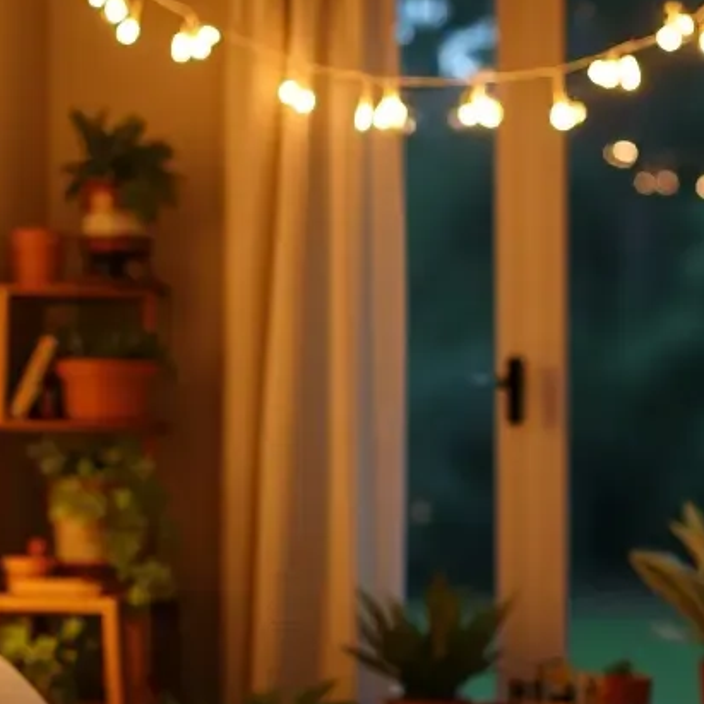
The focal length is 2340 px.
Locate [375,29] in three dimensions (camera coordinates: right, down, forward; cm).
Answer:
(5, -75, 559)

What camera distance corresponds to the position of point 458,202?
5819 millimetres

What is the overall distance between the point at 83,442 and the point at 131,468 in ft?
0.69

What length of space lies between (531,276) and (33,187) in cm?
123

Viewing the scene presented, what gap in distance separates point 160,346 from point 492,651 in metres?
1.13

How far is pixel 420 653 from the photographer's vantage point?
5402mm

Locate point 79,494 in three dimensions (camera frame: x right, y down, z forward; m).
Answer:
(-0.60, 0.31, 5.18)

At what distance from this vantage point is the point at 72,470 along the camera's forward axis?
529 cm

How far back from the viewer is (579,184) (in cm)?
585

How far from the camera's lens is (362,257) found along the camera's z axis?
18.3ft

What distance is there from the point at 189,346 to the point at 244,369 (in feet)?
0.84

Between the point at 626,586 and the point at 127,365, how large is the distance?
1380 millimetres

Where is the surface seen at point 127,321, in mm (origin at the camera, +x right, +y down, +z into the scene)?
(-544, -75, 5692)

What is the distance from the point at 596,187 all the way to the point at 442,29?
539 millimetres

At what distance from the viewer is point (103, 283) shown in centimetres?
532

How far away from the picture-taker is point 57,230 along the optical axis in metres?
5.73

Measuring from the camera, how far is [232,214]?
555 cm

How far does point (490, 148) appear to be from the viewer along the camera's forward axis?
5826mm
